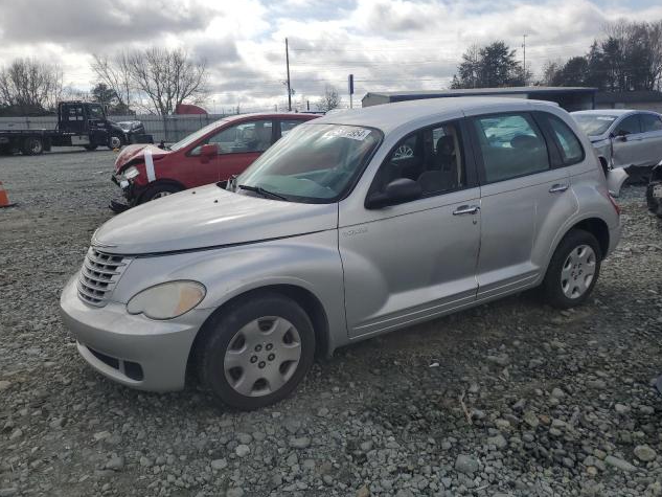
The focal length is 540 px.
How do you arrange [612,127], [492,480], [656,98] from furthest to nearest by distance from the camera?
[656,98] > [612,127] > [492,480]

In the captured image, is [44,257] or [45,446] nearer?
[45,446]

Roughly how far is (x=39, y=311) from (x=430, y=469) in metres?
3.79

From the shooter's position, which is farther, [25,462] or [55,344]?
[55,344]

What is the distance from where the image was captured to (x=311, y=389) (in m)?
3.41

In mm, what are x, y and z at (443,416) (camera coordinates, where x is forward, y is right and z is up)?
(3103, 647, -964)

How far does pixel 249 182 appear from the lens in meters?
3.98

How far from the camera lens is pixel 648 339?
157 inches

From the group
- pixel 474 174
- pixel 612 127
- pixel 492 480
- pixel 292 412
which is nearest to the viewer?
pixel 492 480

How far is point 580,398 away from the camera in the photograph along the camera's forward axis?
10.7 feet

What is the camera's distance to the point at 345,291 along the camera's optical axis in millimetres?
3284

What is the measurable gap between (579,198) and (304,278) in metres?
2.50

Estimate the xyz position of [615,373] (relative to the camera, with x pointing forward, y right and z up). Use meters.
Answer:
(3.54, 1.86, -0.81)

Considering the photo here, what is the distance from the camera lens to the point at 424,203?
3.58m

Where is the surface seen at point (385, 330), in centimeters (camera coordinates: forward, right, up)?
(354, 36, -53)

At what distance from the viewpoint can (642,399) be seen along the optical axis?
10.6ft

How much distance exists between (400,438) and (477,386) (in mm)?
759

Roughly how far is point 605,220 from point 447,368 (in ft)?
6.60

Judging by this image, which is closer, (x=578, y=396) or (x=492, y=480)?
(x=492, y=480)

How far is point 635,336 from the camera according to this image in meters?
4.06

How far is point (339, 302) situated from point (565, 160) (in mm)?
2322

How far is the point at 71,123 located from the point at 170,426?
29464mm

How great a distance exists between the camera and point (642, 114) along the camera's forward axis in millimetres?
10972
